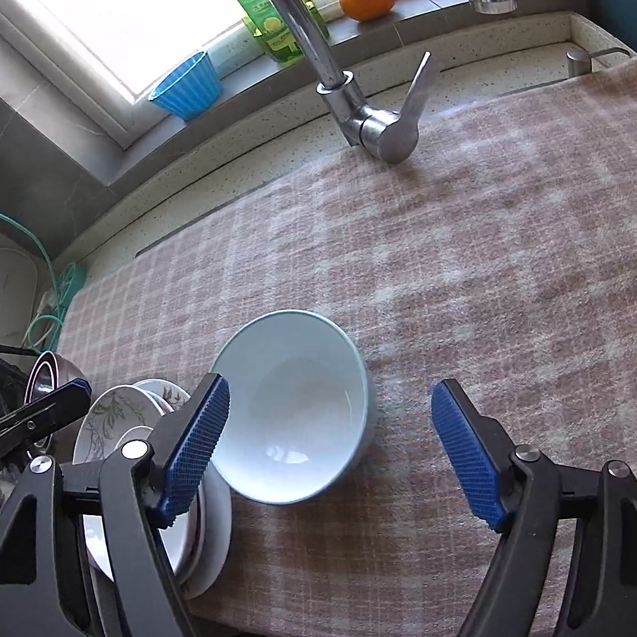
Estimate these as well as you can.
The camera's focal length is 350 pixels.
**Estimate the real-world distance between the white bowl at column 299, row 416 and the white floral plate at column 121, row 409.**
About 18.3 cm

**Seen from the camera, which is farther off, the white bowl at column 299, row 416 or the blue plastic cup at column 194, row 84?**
The blue plastic cup

